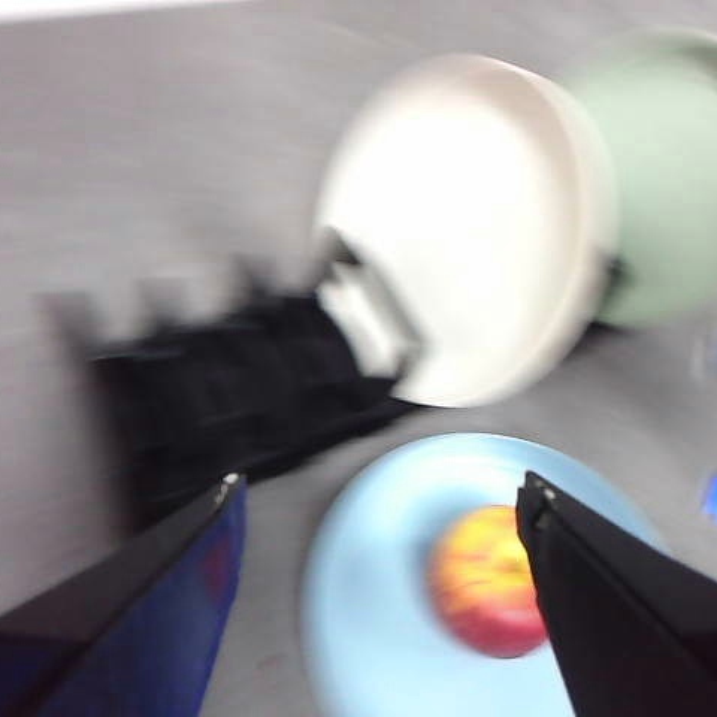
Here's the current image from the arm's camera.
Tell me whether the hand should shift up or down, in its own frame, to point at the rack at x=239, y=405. down
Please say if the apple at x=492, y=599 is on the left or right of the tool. right
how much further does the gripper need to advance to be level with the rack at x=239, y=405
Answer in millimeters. 259
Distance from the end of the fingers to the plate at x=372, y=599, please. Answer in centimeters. 25.6
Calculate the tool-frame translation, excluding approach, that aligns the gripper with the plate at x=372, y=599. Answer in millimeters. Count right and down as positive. (-6, 179)
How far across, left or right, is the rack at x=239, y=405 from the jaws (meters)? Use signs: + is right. -0.087
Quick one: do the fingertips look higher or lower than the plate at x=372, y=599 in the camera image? higher
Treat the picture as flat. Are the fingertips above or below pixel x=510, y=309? below
